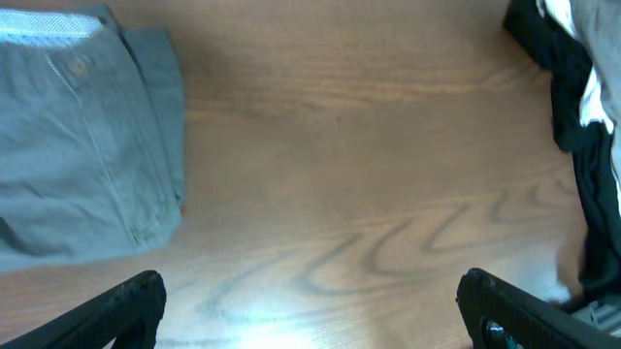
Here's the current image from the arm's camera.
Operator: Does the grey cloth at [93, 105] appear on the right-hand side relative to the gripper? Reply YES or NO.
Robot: NO
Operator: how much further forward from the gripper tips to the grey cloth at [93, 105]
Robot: 9 inches in the pointing direction.
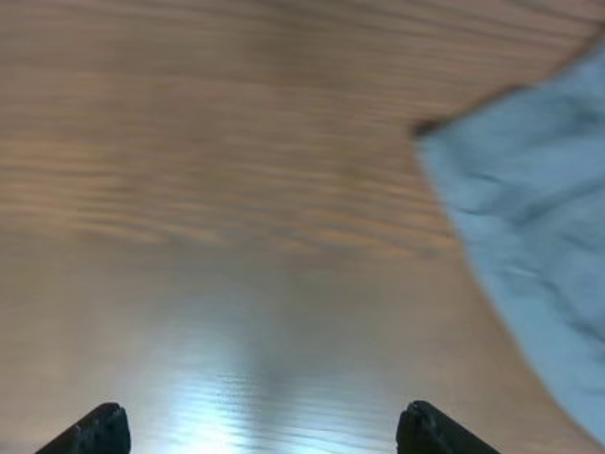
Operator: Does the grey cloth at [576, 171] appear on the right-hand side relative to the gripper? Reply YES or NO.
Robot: YES
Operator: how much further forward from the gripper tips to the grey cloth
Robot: 13 inches in the pointing direction.
